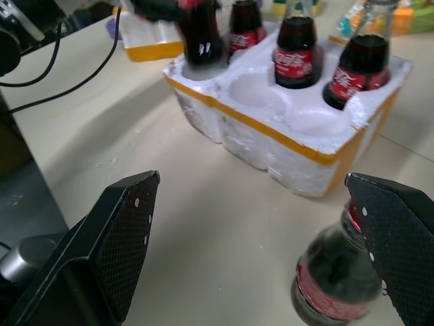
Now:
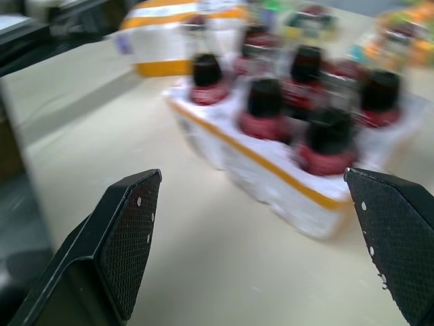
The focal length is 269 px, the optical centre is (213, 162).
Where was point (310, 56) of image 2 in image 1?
[302, 24]
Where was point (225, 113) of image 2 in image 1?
[223, 86]
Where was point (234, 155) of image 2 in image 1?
[234, 125]
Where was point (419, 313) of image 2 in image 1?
on the gripper
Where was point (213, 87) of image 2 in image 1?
[209, 62]
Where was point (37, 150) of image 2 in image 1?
[36, 137]
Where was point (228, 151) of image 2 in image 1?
[227, 122]
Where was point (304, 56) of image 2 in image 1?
[295, 27]
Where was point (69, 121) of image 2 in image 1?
[65, 107]
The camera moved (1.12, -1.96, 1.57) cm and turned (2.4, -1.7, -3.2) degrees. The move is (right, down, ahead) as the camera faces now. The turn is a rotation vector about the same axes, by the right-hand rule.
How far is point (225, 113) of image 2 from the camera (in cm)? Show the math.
Match in image 1: (223, 86)
Lens distortion: small
With the camera's turn undone = (223, 86) rotated by (-2.4, 1.7, 3.2) degrees = (235, 99)
Parallax in y = 99 - 113 = -14 px
Pixels from centre = 99 - 162 = -63 px
Depth = (focal length * move down - pixels from centre * move ahead) / parallax = (269 * (-1.96) - (-63) * 1.57) / (-14) = (-527.24 - (-98.91)) / (-14) = -428.33 / (-14) = 30.6 cm
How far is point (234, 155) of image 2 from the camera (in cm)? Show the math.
Match in image 1: (234, 125)
Lens distortion: small
With the camera's turn undone = (234, 125) rotated by (-2.4, 1.7, 3.2) degrees = (244, 138)
Parallax in y = 138 - 155 = -17 px
Pixels from centre = 138 - 162 = -24 px
Depth = (focal length * move down - pixels from centre * move ahead) / parallax = (269 * (-1.96) - (-24) * 1.57) / (-17) = (-527.24 - (-37.68)) / (-17) = -489.56 / (-17) = 28.8 cm
